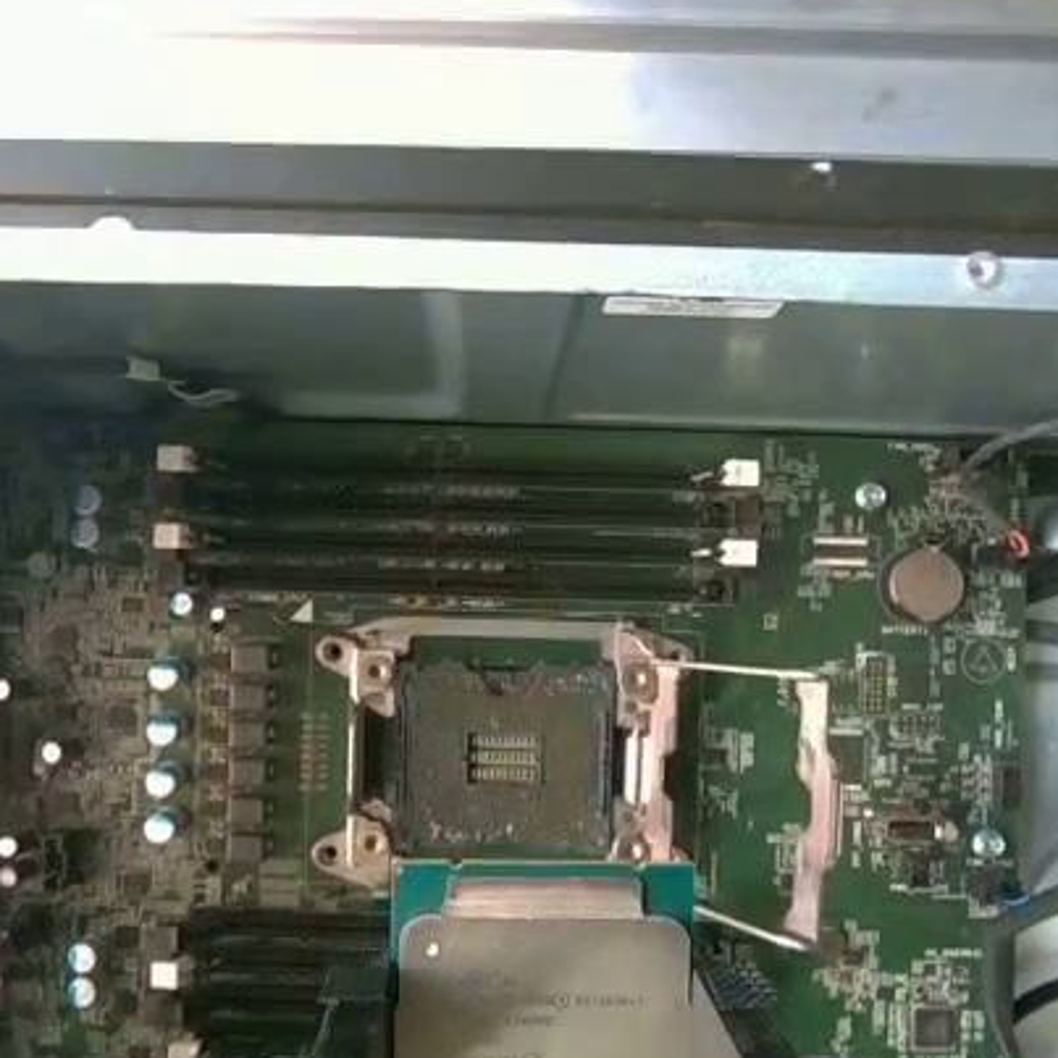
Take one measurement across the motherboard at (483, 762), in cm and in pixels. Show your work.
Physical size ≈ 28.0 cm
Opposite edges: (11, 760), (1016, 766)
Size in pixels = √((1016 − 11)² + (766 − 760)²) = 1005 px
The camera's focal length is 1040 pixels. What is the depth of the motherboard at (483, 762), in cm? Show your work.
Depth = focal length × physical size / size in pixels = 1040 × 28.0 / 1005 = 29.0 cm
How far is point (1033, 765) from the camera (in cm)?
30.2
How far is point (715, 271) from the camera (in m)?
0.139
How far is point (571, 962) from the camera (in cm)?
14.8
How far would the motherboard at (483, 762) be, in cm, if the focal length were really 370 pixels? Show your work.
Depth = focal length × physical size / size in pixels = 370 × 28.0 / 1005 = 10.3 cm
